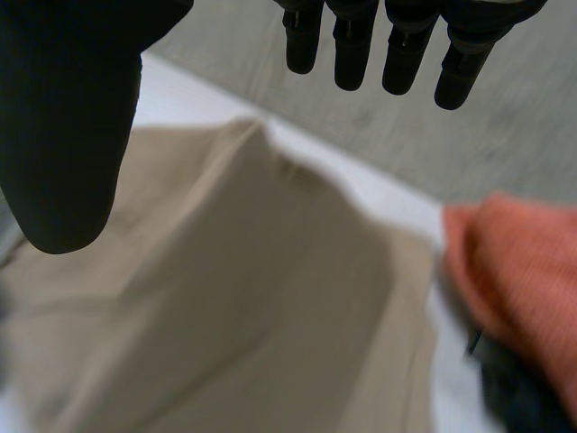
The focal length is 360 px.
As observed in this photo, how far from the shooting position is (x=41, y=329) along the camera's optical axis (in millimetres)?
195

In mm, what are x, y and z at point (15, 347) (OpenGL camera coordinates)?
(-142, -71, -185)

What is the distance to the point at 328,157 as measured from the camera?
0.598 metres

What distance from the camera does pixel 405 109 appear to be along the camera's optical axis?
56.2 centimetres

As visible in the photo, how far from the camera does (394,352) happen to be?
0.218 meters

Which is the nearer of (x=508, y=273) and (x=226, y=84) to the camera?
(x=508, y=273)

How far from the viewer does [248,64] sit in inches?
25.44

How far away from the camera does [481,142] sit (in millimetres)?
537

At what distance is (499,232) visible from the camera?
0.290m

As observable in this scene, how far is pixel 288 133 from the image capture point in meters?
0.626

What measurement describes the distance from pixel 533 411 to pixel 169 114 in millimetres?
516

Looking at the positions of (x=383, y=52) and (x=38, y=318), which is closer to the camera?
(x=38, y=318)

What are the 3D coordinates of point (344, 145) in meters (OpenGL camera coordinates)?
(0.105, 0.120, -0.628)

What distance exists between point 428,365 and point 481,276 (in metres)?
0.096

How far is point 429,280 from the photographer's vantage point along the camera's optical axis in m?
0.365

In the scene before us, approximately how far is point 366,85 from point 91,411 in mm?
551

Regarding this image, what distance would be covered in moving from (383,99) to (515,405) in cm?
45.7

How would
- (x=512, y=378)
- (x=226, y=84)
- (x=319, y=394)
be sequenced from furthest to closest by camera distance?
(x=226, y=84), (x=512, y=378), (x=319, y=394)

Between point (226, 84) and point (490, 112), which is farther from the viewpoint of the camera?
point (226, 84)

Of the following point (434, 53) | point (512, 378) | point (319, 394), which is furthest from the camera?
point (434, 53)

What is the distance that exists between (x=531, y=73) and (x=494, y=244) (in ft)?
1.074

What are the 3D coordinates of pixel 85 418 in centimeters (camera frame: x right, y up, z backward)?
(-9.5, -9.8, -16.8)

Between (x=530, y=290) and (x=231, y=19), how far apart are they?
2.007ft
